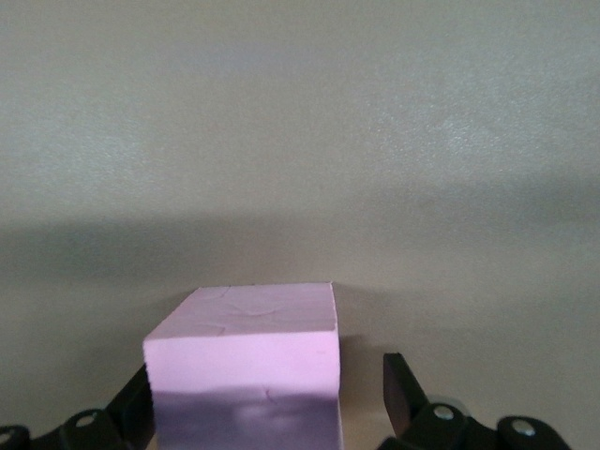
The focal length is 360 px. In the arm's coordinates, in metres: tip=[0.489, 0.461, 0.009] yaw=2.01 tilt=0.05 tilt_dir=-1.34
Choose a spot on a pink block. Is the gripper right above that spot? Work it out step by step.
Pink block: at (242, 361)
Where the gripper would land: (278, 358)
Gap right in the picture ≈ -0.006 m
Gap up in the picture ≈ 0.023 m
Picture right, in the arm's axes = (cos(yaw), sin(yaw)) = (cos(2.01), sin(2.01)) = (-0.425, 0.905)
Picture up, in the arm's axes = (-sin(yaw), cos(yaw)) = (-0.905, -0.425)
Move = gap right * picture right + gap up * picture up = -0.006 * (-0.425, 0.905) + 0.023 * (-0.905, -0.425) = (-0.018, -0.015) m
New position = tip + move = (0.489, 0.461) + (-0.018, -0.015) = (0.471, 0.446) m
Distance to move = sqrt((-0.018)^2 + (-0.015)^2) = 0.023 m
Lined up (within 0.02 m)? 0.023 >= 0.02, so no
